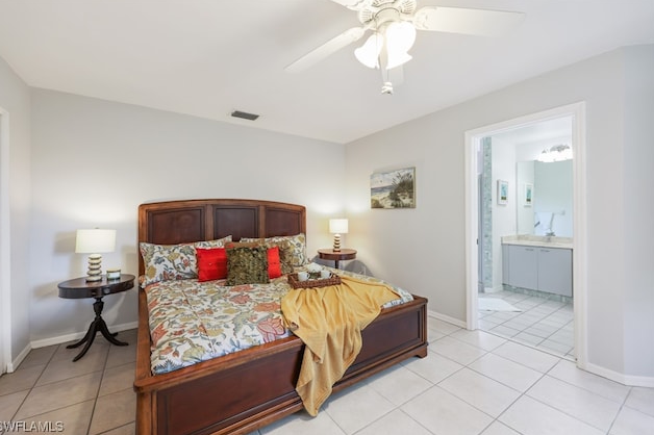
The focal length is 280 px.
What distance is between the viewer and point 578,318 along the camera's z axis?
2354 mm

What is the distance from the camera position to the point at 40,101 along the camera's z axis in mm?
2748

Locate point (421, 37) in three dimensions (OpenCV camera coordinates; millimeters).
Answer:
(662, -1262, 1982)

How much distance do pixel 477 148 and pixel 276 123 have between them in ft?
8.29

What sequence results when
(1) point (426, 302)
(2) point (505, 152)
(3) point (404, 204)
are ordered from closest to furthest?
(1) point (426, 302) < (3) point (404, 204) < (2) point (505, 152)

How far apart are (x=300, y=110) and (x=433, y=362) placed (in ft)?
9.82

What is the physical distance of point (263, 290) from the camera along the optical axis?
2.50 metres

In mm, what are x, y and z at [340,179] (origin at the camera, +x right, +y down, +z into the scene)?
(227, -665, 4920)

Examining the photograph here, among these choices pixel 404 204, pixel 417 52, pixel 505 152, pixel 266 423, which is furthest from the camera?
pixel 505 152

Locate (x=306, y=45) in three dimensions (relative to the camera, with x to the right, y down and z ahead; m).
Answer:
(-0.15, -1.27, 2.08)

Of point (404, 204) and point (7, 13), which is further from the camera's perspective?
point (404, 204)

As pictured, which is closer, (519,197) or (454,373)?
(454,373)

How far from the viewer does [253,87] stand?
279 centimetres

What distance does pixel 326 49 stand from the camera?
1.61 meters

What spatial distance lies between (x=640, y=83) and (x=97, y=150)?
4.89 metres

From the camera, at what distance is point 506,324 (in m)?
3.30

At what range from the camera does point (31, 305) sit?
2688mm

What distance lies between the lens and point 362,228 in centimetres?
459

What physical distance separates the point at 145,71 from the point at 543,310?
17.3ft

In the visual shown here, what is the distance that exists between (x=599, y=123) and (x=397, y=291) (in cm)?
209

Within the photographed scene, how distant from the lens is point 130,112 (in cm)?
318

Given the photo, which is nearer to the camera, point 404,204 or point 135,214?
point 135,214

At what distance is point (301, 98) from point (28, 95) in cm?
260
